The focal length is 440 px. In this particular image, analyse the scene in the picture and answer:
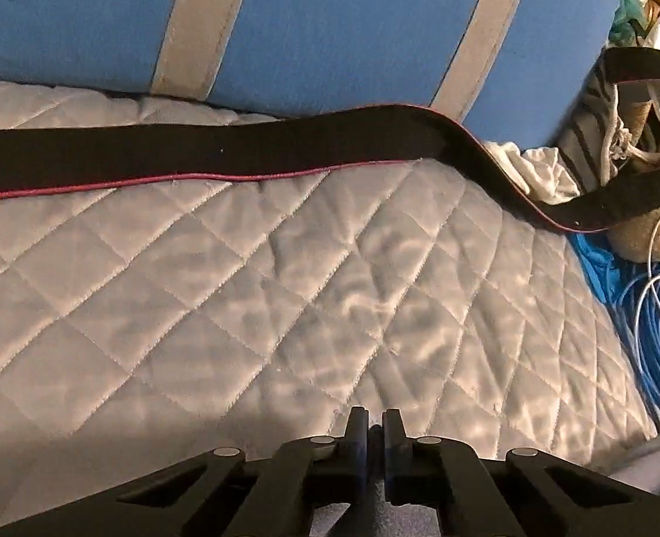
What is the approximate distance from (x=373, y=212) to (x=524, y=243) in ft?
0.525

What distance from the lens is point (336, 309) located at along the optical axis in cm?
23.5

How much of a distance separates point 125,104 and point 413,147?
0.213 m

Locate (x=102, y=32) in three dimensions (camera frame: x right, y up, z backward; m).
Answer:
(-0.151, 0.157, -0.227)

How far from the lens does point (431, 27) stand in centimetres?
30.0

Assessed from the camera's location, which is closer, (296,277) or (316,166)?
(296,277)

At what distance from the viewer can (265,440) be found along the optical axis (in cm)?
17.2

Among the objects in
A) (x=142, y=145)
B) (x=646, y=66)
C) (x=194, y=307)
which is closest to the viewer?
(x=194, y=307)

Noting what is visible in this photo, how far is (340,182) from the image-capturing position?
0.285 m

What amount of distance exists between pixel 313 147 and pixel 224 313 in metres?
0.135

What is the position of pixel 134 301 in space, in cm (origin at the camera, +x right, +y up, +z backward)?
(-9.2, -1.4, -19.1)

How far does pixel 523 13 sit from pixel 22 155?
0.394 metres

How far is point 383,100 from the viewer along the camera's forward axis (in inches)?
12.91

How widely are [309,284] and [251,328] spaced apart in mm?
45

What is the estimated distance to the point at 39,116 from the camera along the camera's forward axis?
21.9 cm

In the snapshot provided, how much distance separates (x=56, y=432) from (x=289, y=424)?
10.0 centimetres

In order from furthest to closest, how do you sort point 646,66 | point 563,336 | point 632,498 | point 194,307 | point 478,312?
point 646,66 → point 563,336 → point 478,312 → point 194,307 → point 632,498

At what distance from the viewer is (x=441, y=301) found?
26.3cm

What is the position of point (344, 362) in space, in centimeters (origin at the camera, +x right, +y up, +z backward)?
(0.7, -4.7, -21.4)

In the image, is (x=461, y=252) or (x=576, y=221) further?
(x=576, y=221)

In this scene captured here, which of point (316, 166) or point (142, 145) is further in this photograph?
point (316, 166)

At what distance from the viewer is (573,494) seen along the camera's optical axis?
68 millimetres

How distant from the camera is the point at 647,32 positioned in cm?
37.2
